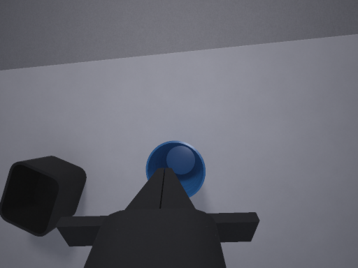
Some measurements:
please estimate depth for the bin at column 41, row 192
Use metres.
0.357 m
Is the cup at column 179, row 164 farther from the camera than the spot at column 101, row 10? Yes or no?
No
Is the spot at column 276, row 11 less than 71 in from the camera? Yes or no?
Yes
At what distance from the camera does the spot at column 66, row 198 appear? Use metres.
0.304 m
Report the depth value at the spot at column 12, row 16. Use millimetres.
1295 mm
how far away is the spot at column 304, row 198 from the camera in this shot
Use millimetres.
296 mm
